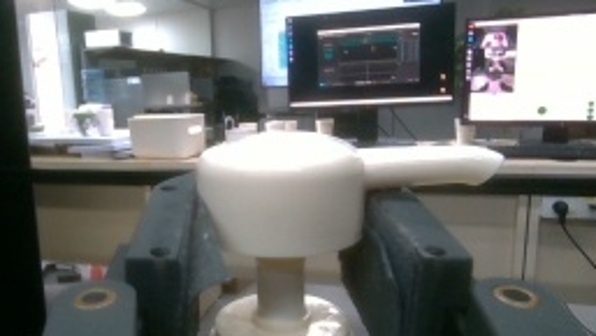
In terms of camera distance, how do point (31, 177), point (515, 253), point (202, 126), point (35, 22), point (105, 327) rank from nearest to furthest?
1. point (105, 327)
2. point (31, 177)
3. point (515, 253)
4. point (202, 126)
5. point (35, 22)

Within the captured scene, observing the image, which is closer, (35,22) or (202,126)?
(202,126)

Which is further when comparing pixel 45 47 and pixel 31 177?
pixel 45 47

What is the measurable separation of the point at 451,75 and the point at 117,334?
1.941 m

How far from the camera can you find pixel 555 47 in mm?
1724

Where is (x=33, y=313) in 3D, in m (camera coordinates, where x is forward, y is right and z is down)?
(1.340, -0.752, 0.417)

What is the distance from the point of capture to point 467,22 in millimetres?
1786

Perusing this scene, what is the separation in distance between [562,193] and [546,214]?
0.469 m

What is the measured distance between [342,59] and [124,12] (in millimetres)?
3482

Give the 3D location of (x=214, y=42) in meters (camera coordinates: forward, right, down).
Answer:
(4.776, -0.803, -1.193)

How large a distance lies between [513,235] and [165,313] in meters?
1.640

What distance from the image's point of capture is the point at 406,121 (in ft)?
7.076

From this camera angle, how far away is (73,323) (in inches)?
2.40

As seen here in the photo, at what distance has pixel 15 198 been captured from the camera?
126.7 centimetres

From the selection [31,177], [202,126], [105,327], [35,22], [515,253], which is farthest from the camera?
[35,22]

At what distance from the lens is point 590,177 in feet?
3.587

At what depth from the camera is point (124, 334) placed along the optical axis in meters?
0.060

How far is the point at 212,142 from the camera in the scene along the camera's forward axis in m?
1.961

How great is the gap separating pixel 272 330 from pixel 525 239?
1625mm

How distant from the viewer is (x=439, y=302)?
7.7 cm

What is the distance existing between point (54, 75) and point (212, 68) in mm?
1376

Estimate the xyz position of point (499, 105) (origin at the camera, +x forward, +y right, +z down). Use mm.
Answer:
(1807, 671, -210)

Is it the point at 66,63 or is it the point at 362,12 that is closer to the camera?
the point at 362,12
